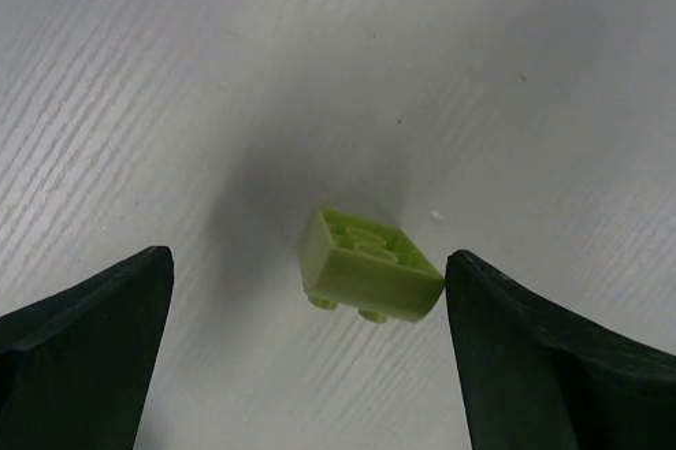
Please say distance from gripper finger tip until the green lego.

2.0 centimeters

